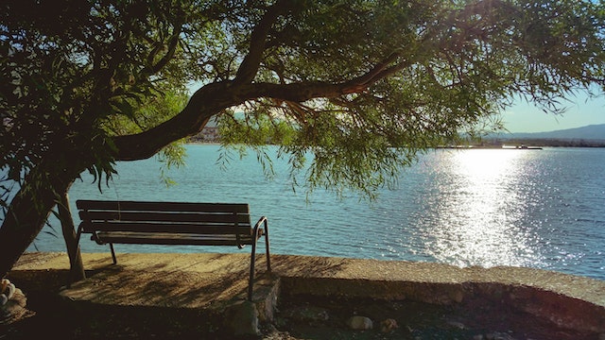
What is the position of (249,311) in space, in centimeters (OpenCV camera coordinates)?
(-50, 133, 442)

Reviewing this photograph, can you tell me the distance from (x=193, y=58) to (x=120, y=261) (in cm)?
332

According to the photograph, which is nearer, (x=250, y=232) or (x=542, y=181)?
(x=250, y=232)

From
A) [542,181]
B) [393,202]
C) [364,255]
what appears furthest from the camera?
[542,181]

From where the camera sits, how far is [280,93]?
18.7ft

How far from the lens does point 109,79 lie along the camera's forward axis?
369cm

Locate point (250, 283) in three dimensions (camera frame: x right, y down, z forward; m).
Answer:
(-0.51, 1.11, 4.57)

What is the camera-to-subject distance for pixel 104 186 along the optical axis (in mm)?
31219

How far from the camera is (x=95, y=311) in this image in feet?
15.3

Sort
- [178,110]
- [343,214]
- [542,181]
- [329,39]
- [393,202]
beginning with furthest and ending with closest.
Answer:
[542,181]
[393,202]
[343,214]
[178,110]
[329,39]

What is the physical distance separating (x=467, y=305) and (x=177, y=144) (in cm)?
615

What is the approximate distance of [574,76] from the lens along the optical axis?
5.20 m

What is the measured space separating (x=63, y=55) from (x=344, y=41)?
3.25m

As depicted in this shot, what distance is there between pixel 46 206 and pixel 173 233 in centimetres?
142

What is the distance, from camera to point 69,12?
11.5 ft

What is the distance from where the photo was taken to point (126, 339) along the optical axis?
174 inches

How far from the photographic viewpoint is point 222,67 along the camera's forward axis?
791 cm

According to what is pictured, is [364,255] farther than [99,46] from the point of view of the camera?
Yes

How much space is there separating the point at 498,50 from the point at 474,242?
1372cm

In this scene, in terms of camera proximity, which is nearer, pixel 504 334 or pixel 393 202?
pixel 504 334

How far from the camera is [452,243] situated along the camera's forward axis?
17.0m

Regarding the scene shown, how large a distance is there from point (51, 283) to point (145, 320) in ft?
7.06

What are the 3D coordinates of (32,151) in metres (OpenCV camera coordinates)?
(-1.69, -0.12, 2.94)
